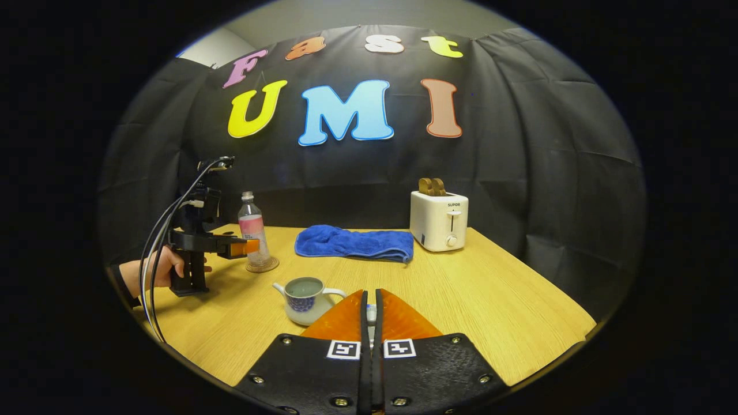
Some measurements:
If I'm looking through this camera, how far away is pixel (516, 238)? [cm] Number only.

58.4

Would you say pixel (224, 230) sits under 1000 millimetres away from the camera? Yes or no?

Yes.

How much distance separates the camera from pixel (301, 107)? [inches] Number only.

22.5

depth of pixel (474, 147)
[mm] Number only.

579

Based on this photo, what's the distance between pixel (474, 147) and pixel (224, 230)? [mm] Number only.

1125

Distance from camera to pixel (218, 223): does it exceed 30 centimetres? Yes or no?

Yes.

